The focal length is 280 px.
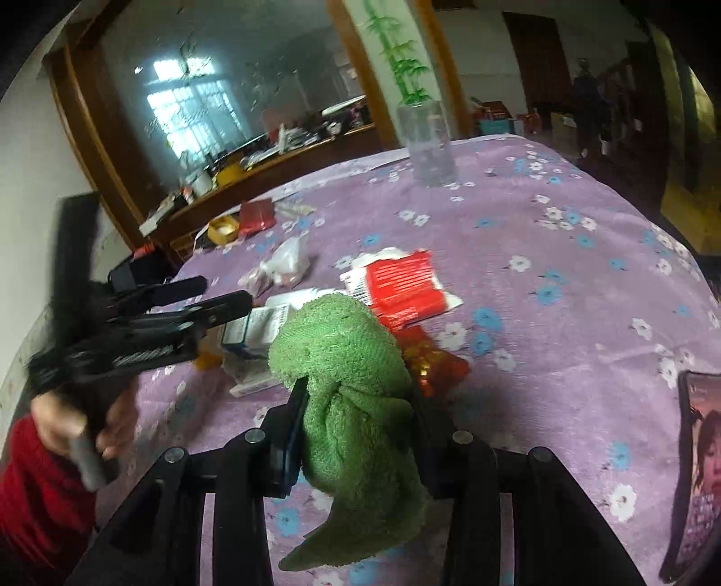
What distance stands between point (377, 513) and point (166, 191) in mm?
1648

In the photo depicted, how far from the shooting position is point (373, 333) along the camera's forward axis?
116 mm

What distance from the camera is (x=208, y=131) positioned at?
2.889 feet

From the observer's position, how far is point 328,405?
0.10m

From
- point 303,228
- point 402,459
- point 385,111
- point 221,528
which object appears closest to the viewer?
point 221,528

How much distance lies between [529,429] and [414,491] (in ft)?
0.34

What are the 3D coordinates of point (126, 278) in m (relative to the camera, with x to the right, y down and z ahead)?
(-1.100, -0.157, 0.983)

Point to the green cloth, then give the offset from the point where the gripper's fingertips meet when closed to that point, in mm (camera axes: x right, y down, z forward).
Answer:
(347, 361), offset (-4, -17, -21)

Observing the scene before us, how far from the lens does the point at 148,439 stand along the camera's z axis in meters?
0.23

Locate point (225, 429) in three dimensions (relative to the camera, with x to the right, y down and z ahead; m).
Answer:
(-0.120, 0.109, 0.218)

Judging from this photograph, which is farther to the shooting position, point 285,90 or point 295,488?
point 285,90

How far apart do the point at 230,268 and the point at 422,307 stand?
37.8 centimetres

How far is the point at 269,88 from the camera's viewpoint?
747 millimetres

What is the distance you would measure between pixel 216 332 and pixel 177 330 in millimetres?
115

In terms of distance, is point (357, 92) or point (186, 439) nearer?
point (186, 439)

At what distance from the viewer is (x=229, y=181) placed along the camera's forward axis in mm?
851

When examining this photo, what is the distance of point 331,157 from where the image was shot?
2.562 feet

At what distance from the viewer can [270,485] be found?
0.213ft
